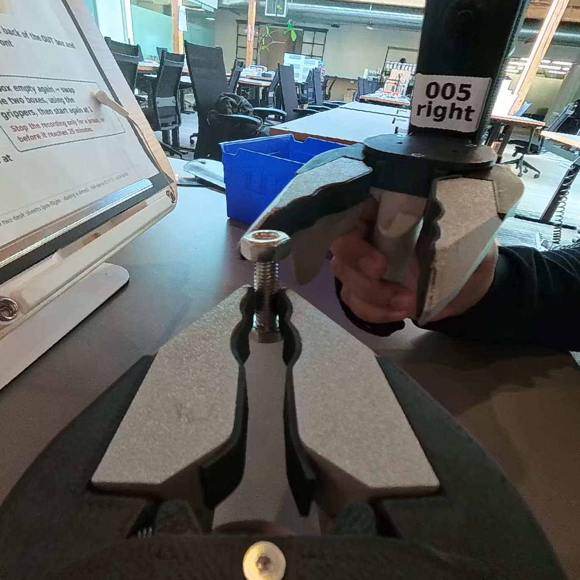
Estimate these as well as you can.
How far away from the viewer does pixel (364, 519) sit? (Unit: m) 0.056 metres
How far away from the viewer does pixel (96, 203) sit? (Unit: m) 0.242 metres
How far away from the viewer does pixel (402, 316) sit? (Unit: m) 0.244 metres
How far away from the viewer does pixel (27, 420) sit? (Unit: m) 0.198 metres
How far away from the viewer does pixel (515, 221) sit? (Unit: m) 3.579 metres
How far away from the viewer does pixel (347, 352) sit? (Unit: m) 0.097 metres
